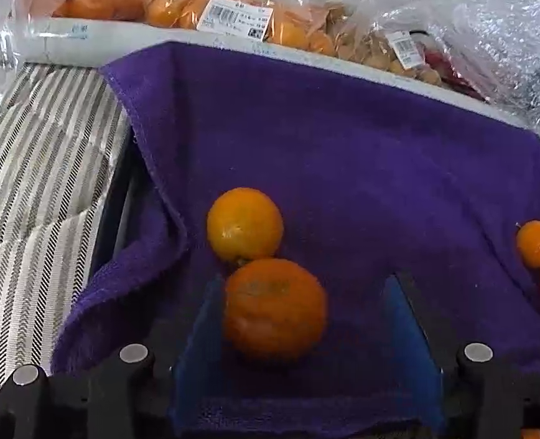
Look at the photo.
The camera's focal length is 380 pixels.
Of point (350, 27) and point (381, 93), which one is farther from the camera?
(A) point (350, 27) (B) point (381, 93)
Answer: A
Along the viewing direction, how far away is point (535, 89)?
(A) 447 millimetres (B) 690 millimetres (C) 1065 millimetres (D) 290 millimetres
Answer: D
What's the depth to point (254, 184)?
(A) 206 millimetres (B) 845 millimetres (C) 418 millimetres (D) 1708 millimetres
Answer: A
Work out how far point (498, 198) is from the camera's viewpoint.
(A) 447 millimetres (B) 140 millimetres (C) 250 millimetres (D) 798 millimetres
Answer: C
